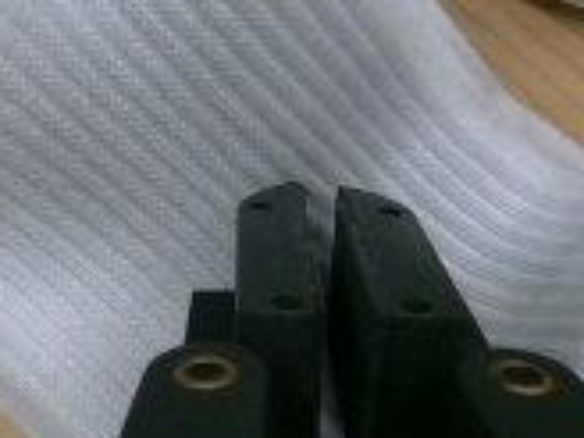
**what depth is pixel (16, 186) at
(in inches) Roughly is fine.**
4 in

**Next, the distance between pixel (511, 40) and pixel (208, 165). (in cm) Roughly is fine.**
7 cm

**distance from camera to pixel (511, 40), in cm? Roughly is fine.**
15 cm

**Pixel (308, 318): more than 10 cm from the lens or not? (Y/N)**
N

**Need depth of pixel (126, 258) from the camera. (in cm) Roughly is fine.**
11 cm

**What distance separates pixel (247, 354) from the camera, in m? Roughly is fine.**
0.07 m

